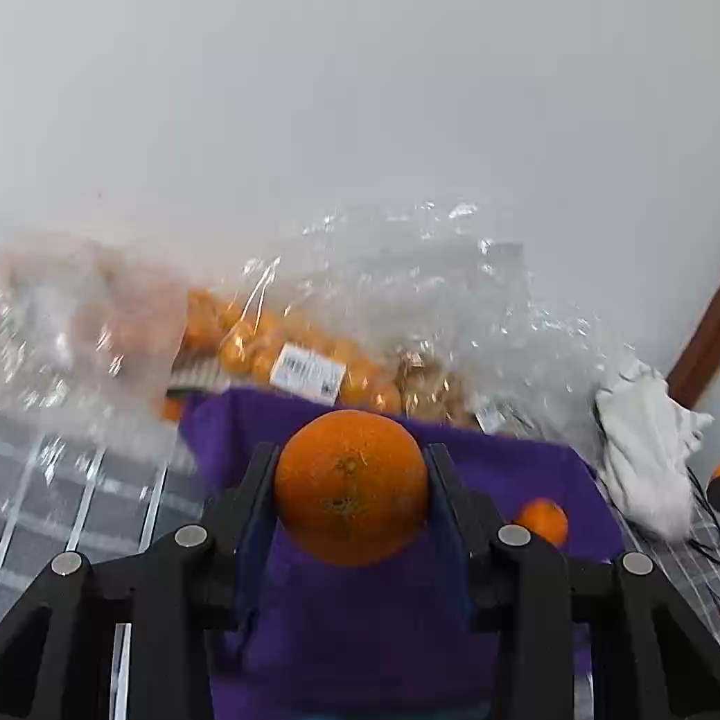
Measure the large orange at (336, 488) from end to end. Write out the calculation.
Physical size: about 3.7 cm
Edges: (274, 488), (427, 488)
Size in the image = 427 - 274 = 153 px
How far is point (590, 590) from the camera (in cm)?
6.1
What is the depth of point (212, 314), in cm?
36.7
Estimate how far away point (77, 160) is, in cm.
32.4
